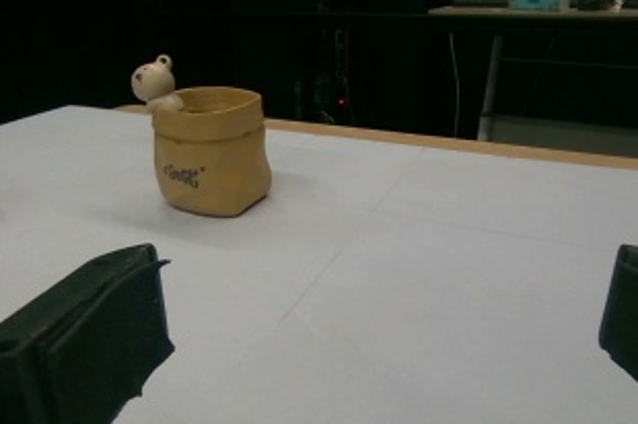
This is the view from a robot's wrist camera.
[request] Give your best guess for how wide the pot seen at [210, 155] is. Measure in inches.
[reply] The estimated width of the pot seen at [210, 155] is 3.0 in.
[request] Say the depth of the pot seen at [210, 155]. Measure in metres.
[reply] The estimated depth of the pot seen at [210, 155] from the camera is 0.298 m.
